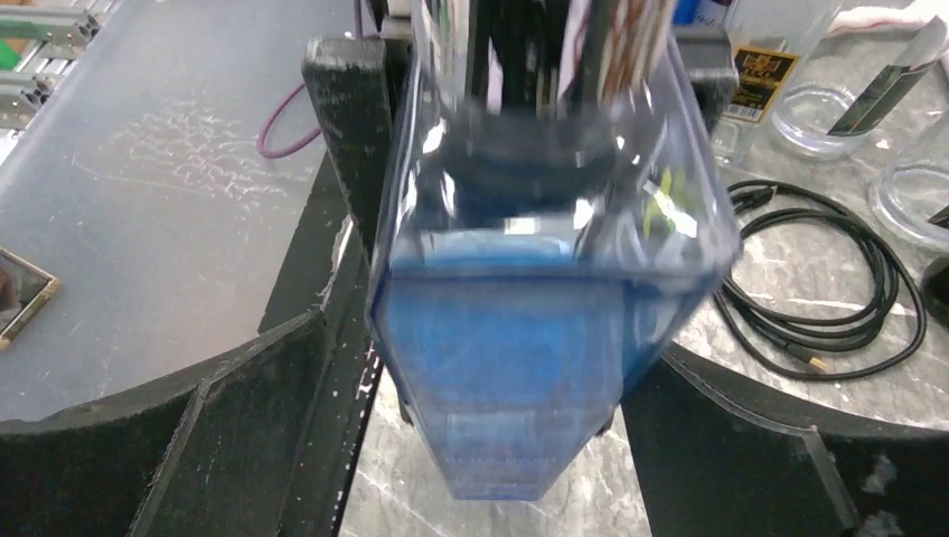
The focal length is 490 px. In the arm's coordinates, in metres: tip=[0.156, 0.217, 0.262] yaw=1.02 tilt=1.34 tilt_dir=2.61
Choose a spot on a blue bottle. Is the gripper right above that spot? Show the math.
Blue bottle: pixel (558, 243)
Spot straight below the gripper: (501, 438)
Offset right in the picture ~ 0.022 m
Offset up in the picture ~ -0.018 m, after correcting for the viewing angle (in raw pixels, the point is above the landing spot)
Picture right, in the arm's axes = (cos(yaw), sin(yaw)) = (cos(1.02), sin(1.02)) = (0.523, 0.852)
Picture up, in the arm's axes = (-sin(yaw), cos(yaw)) = (-0.852, 0.523)
Move = offset right * picture right + offset up * picture up = 0.022 * (0.523, 0.852) + (-0.018) * (-0.852, 0.523) = (0.027, 0.009) m
Goal = tip + move = (0.156, 0.217) + (0.027, 0.009) = (0.183, 0.226) m
Length of the move = sqrt(0.027**2 + 0.009**2) = 0.028 m
Lined up (within 0.02 m)? 0.028 >= 0.02, so no
